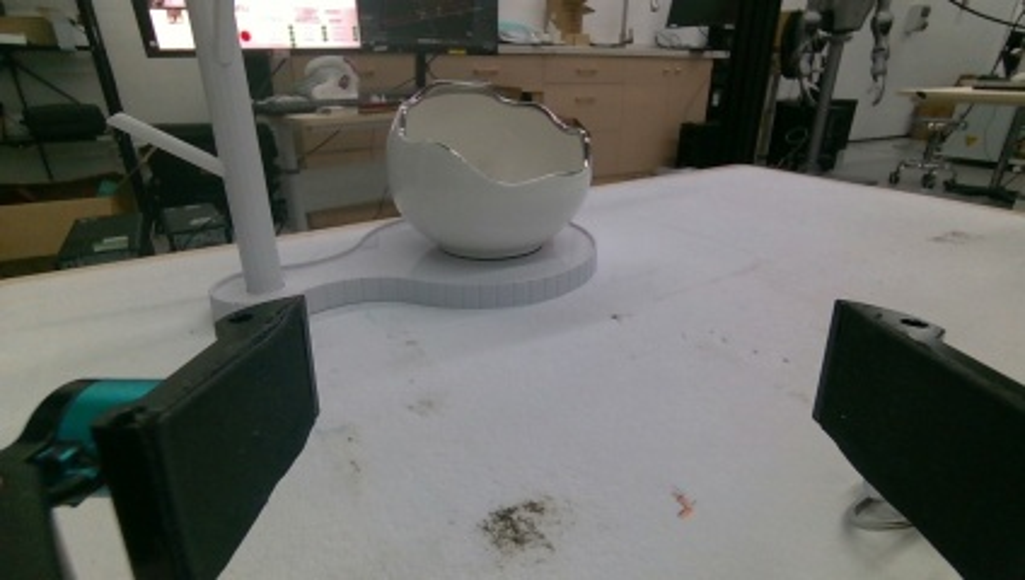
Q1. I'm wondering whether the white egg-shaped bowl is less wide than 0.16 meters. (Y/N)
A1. Y

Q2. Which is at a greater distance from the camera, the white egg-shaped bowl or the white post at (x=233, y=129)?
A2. The farther one is the white egg-shaped bowl.

